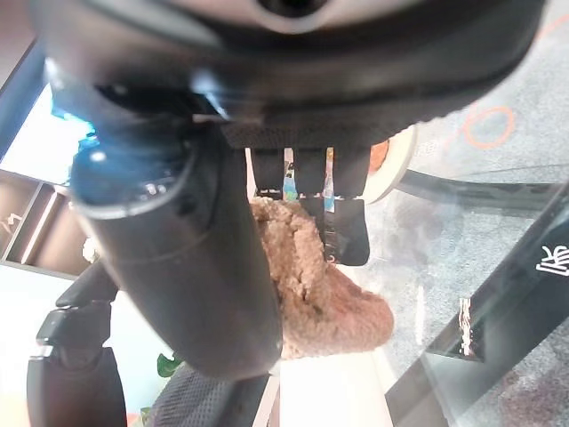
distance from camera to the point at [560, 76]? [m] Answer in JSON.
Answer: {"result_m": 0.265}
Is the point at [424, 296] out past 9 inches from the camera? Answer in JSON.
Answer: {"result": true}
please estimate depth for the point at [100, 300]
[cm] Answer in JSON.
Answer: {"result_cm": 16.6}
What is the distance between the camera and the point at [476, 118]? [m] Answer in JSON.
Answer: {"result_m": 0.358}
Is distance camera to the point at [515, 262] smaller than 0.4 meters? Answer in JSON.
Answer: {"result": true}
